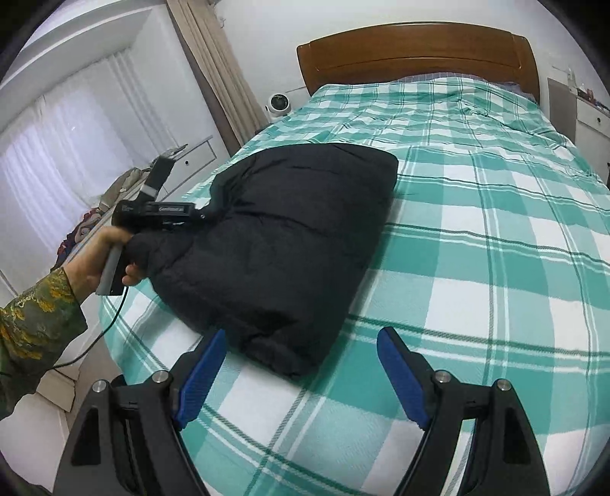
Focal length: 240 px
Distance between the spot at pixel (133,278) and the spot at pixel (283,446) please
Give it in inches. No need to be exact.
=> They're about 11 inches apart.
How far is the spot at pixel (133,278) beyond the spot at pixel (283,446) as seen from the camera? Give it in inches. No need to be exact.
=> Depth difference is 3 inches.
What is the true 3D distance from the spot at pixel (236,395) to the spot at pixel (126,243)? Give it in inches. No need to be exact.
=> Close to 9 inches.
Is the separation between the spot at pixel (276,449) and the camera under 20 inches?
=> yes
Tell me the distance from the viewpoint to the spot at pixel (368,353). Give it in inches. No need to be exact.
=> The camera is 9 inches from the spot at pixel (368,353).
